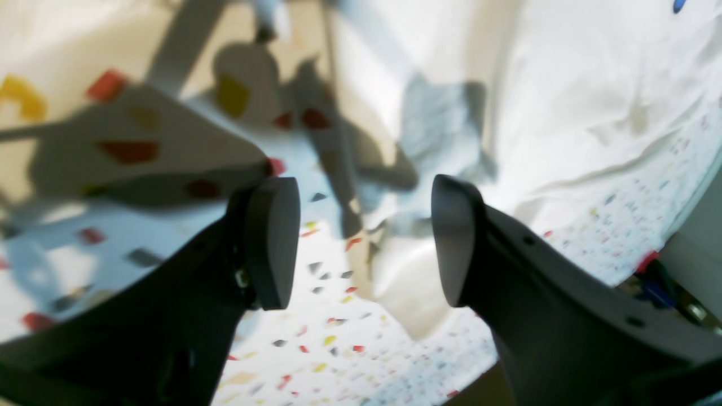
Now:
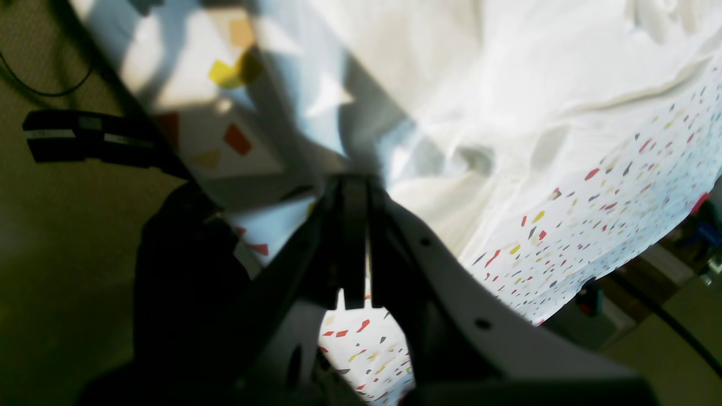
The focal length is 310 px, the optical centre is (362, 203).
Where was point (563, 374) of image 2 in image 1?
on the gripper
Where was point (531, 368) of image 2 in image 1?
on the gripper
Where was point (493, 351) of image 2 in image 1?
on the gripper
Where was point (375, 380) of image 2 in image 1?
out of view
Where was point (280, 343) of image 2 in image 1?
on the gripper
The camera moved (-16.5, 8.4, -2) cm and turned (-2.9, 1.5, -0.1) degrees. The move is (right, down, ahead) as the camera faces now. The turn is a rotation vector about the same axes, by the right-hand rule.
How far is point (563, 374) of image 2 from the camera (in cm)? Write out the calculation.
In image 1: it moves with the camera, so can't triangulate
Depth ≈ 4.8 cm
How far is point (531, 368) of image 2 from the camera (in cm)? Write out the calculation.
In image 1: it moves with the camera, so can't triangulate
Depth ≈ 4.9 cm
